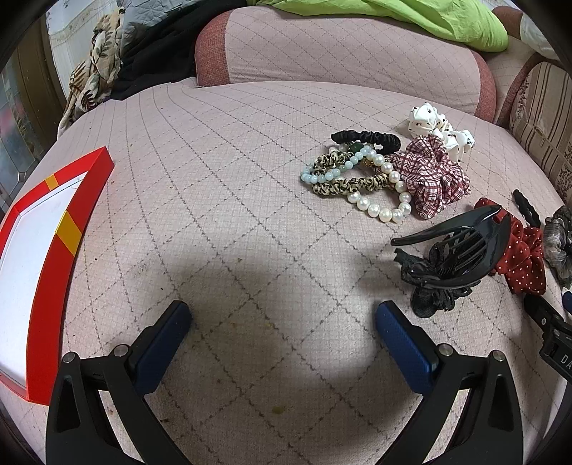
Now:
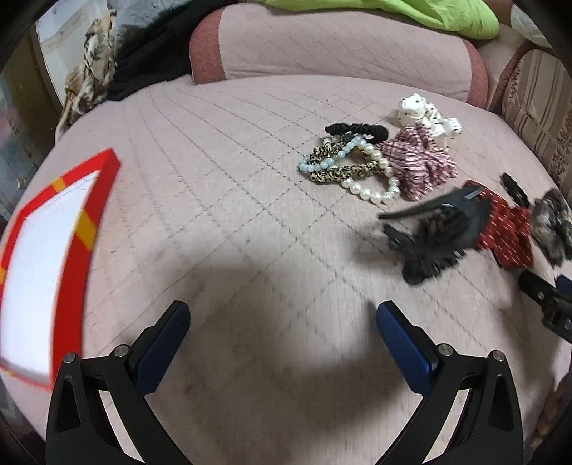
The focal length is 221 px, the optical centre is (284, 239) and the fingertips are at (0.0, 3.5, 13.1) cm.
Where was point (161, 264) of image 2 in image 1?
[144, 279]
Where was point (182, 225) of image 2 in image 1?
[169, 236]
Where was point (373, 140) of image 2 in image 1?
[383, 150]
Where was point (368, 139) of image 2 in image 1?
[377, 149]
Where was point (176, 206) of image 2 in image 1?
[164, 214]
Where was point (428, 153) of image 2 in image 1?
[442, 167]
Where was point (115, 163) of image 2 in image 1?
[109, 163]
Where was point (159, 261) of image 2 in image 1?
[142, 275]
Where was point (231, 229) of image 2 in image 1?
[221, 244]
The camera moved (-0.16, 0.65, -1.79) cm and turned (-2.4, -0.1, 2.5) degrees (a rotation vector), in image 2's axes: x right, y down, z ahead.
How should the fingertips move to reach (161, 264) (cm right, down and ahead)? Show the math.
Same point in image 1: (144, 279)
Lens distortion: too large to triangulate
Depth ≈ 13.7 cm
Right of the camera ≈ -8.6 cm
Down from the camera ≈ 1.8 cm
Offset = (right, down, depth) - fingertips = (-8.6, 1.8, 13.7) - (0.0, 3.5, 13.1) = (-8.6, -1.7, 0.6) cm
Between the fingers? no
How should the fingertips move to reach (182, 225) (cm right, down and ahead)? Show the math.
Same point in image 1: (169, 236)
Lens distortion: too large to triangulate
Depth ≈ 15.5 cm
Right of the camera ≈ -7.8 cm
Down from the camera ≈ -1.1 cm
Offset = (right, down, depth) - fingertips = (-7.8, -1.1, 15.5) - (0.0, 3.5, 13.1) = (-7.8, -4.6, 2.4) cm
Between the fingers? no
